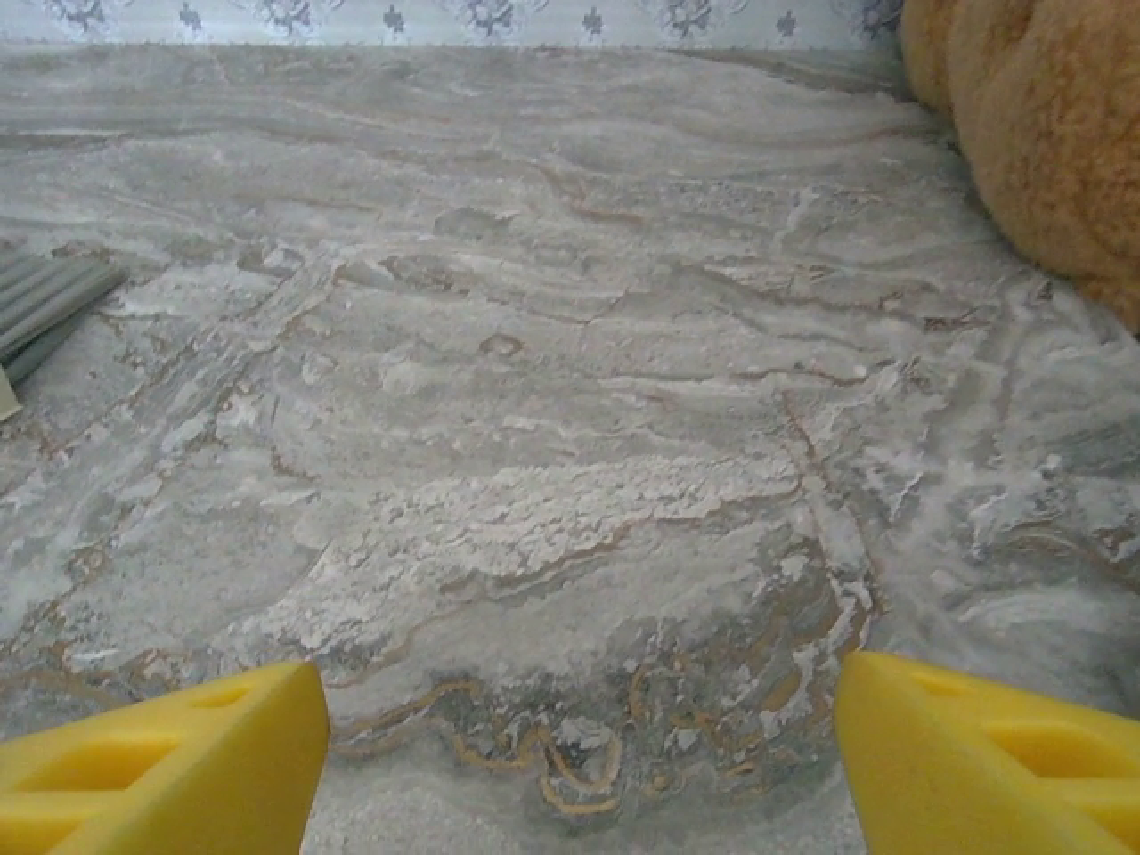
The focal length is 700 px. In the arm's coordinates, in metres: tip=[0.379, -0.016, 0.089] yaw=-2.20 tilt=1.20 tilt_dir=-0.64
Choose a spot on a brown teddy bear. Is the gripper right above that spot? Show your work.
Brown teddy bear: pixel (1051, 125)
Where the gripper would land: (573, 832)
Offset right in the image ≈ 0.165 m
Offset up in the image ≈ 0.196 m
Image right, in the arm's axes = (cos(yaw), sin(yaw)) = (cos(-2.20), sin(-2.20)) = (-0.589, -0.808)
Image up, in the arm's axes = (-sin(yaw), cos(yaw)) = (0.808, -0.589)
Move = offset right × image right + offset up × image up = 0.165 × (-0.589, -0.808) + 0.196 × (0.808, -0.589) = (0.061, -0.249) m
Target = tip + move = (0.379, -0.016) + (0.061, -0.249) = (0.440, -0.265) m
Distance to move = √(0.061² + (-0.249)²) = 0.256 m
Lined up (within 0.02 m)? 0.256 ≥ 0.02, so no
